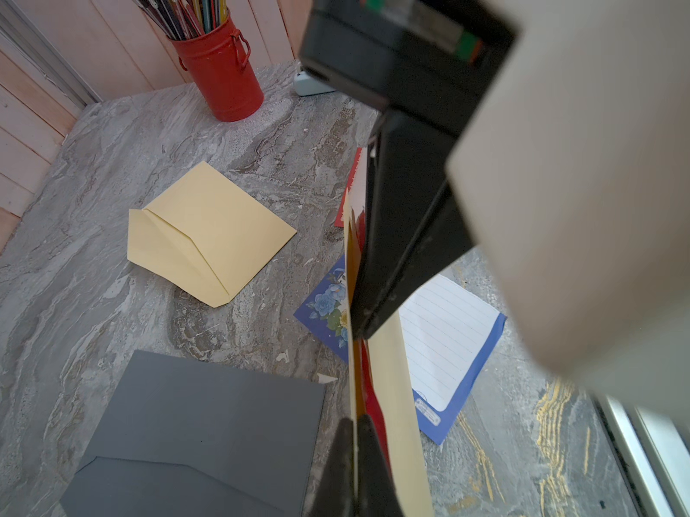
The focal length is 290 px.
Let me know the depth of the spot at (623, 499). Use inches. 7.6 in
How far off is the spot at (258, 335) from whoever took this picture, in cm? 30.5 cm
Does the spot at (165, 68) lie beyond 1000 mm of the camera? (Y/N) N
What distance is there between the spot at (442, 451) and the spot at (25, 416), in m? 0.418 m
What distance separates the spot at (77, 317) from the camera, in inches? 14.2 in
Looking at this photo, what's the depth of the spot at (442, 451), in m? 0.227 m
